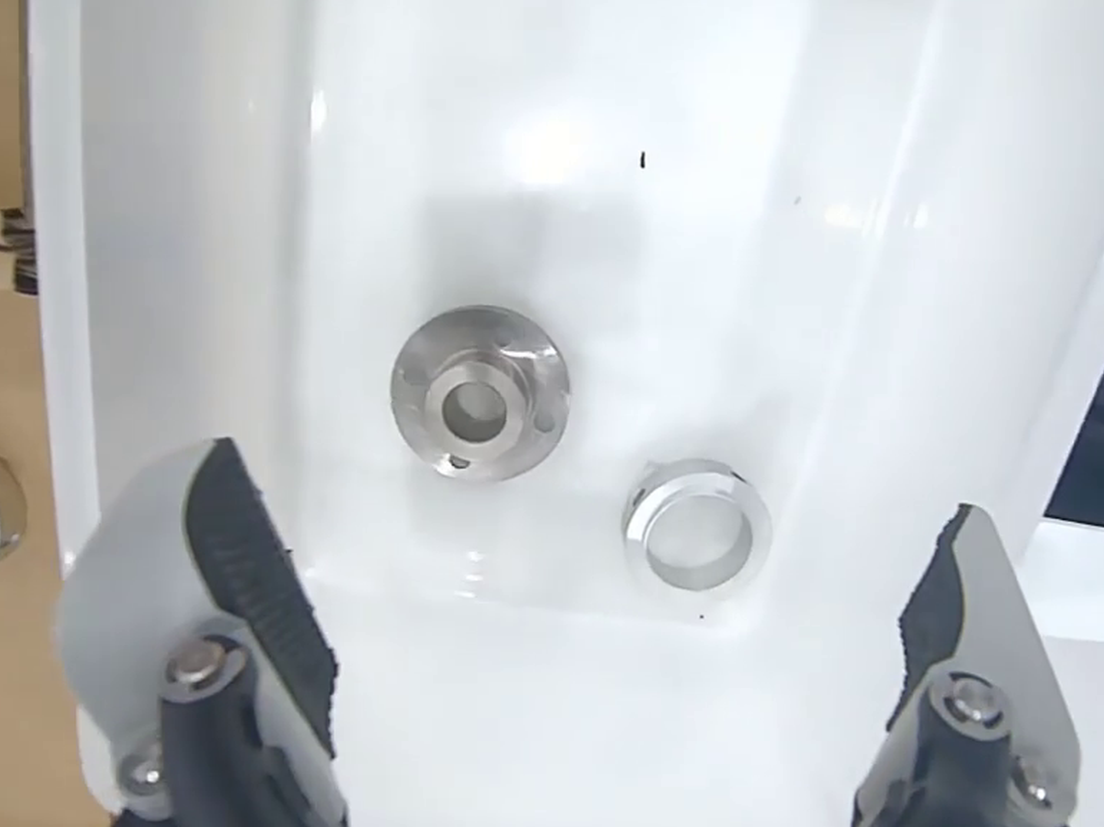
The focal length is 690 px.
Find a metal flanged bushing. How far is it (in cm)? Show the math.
Pixel: (478, 384)
Edges: (390, 393), (568, 393)
Apparent span = 568 − 390 = 178 px
Physical span ≈ 5.5 cm
Distance = focal length × physical span / apparent span = 690 × 5.5 / 178 = 21.3 cm
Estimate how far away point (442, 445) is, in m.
0.203
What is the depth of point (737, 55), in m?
0.191
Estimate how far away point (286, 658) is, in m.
0.093
